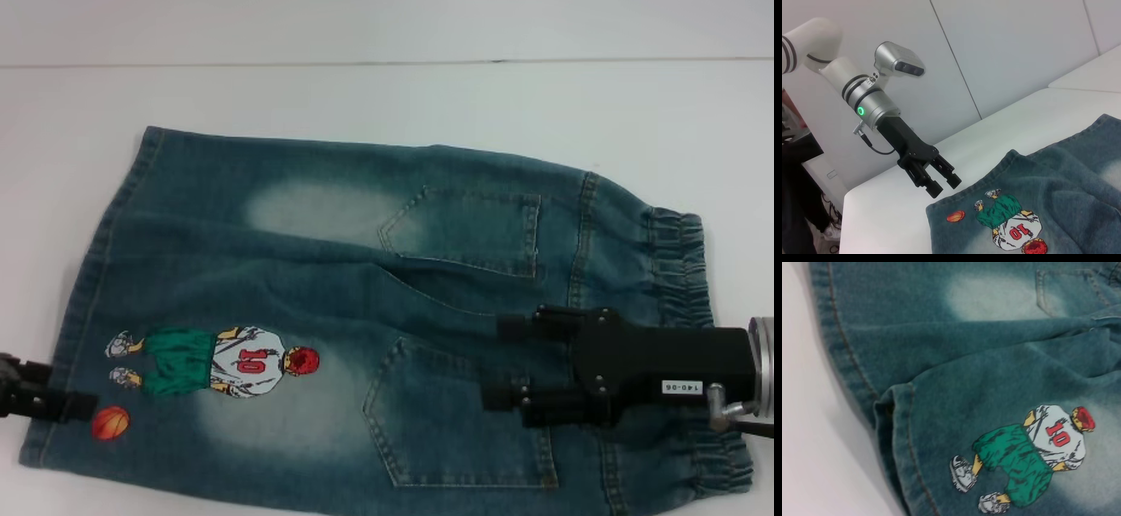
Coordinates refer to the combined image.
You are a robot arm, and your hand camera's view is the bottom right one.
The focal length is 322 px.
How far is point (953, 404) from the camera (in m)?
0.242
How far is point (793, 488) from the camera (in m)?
0.182
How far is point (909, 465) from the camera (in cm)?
20.9
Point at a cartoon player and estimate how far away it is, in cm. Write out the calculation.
Position in the image: (1031, 458)
Edge pixels: (1004, 426), (1049, 483)
Span in the image = √((1049 − 1004)² + (483 − 426)²) = 73 px
Real span ≈ 5.5 cm
Distance from the camera = focal length × real span / span in the image = 322 × 5.5 / 73 = 24.3 cm
